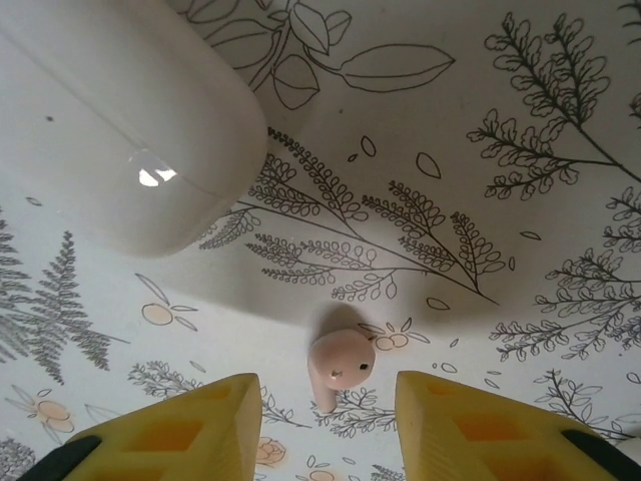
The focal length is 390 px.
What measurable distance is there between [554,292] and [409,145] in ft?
0.172

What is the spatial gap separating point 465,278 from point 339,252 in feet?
0.103

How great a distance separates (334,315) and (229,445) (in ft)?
0.145

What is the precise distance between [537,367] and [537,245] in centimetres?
4.0

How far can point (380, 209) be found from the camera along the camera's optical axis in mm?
87

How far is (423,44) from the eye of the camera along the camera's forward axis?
7.0 centimetres

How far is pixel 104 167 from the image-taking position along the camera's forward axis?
6.5 cm

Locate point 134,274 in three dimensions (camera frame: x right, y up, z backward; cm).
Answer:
(-4.9, -0.9, -10.2)

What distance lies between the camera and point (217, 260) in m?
0.097

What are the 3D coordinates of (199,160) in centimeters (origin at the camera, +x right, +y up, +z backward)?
(-2.0, 1.3, -6.4)

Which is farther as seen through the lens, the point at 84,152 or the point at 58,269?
the point at 58,269

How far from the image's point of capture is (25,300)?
109 millimetres

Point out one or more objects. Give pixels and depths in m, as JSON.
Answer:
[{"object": "glossy white rounded box", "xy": [111, 131], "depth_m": 0.061}]

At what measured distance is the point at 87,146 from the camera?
0.063 metres

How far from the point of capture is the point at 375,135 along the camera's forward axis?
0.259ft

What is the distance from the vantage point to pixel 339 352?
0.101 m

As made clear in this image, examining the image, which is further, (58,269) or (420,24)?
(58,269)
